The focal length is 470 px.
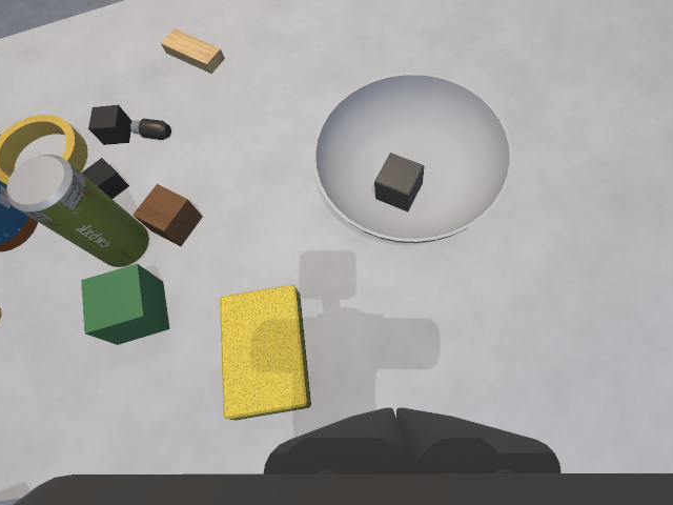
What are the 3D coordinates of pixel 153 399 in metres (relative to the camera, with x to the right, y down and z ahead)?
(-0.169, 0.137, 0.450)

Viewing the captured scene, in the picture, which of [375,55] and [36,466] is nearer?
[36,466]

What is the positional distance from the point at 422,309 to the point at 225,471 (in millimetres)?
228

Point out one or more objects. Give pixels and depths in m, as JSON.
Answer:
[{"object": "cube", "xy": [124, 305], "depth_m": 0.432}, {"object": "bowl", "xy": [422, 135], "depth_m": 0.517}, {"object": "plug", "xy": [151, 128], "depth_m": 0.546}, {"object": "block", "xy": [399, 182], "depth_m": 0.457}, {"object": "sponge", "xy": [263, 354], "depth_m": 0.426}, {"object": "can", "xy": [77, 209], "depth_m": 0.407}]

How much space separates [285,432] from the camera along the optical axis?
423 mm

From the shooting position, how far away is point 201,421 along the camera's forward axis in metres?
0.437

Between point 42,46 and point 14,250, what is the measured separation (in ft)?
0.964

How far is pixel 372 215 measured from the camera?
1.580 ft

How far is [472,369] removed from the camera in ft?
1.385

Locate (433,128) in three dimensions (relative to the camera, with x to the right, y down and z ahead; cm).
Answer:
(10.9, -13.8, 51.3)

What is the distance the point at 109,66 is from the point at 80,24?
3.70 inches

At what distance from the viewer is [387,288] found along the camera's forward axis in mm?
462

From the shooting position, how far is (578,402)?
1.311ft

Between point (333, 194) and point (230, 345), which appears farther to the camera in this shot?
point (333, 194)

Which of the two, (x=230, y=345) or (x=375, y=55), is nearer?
(x=230, y=345)

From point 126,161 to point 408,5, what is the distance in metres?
0.401

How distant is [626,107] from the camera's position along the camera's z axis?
1.662ft

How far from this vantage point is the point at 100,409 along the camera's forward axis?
453 millimetres
